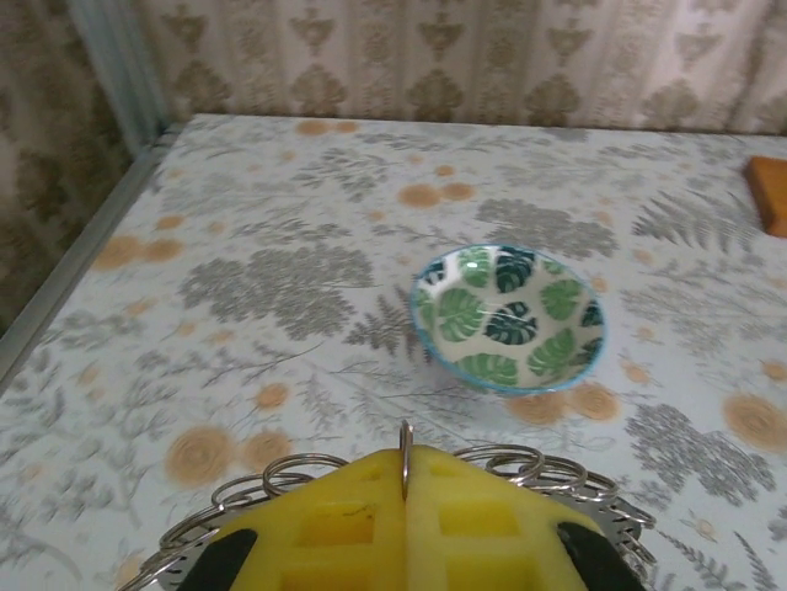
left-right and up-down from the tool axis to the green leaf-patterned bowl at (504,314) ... right: 0.08 m, down: 0.10 m
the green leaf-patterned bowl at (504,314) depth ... 0.36 m
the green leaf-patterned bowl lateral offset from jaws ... right: 0.08 m
